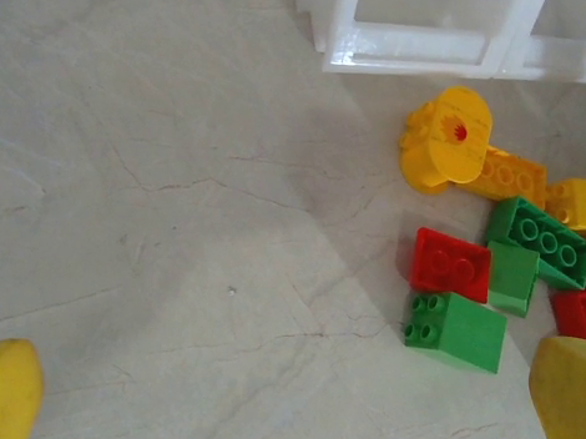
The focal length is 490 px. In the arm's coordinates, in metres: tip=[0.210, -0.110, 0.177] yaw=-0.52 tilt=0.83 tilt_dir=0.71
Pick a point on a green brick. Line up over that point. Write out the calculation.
Green brick: at (456, 329)
Spot straight below the gripper: (168, 350)
Error right in the picture ≈ 0.142 m
Error up in the picture ≈ 0.008 m
Picture right, in the arm's axes = (cos(yaw), sin(yaw)) = (cos(-0.52), sin(-0.52)) = (0.868, -0.497)
Picture up, in the arm's axes = (-sin(yaw), cos(yaw)) = (0.497, 0.868)
Move = error right * picture right + error up * picture up = 0.142 * (0.868, -0.497) + 0.008 * (0.497, 0.868) = (0.127, -0.064) m
Target = tip + move = (0.210, -0.110) + (0.127, -0.064) = (0.337, -0.174) m
Distance to move = sqrt(0.127^2 + (-0.064)^2) = 0.142 m
Lined up before moving (within 0.02 m)? 0.142 >= 0.02, so no
